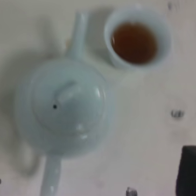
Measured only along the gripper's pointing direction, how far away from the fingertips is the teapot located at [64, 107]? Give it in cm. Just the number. 8.0
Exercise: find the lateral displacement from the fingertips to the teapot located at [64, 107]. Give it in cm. left 0.3
